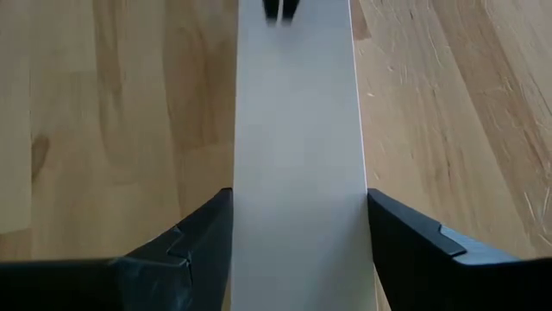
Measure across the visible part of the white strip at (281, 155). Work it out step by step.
True span ≈ 4.7 cm
Edge pixels: (235, 155), (362, 155)
Span in pixels = 362 - 235 = 127 px
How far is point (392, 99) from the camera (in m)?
0.16
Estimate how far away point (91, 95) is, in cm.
16.8
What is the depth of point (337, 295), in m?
0.09
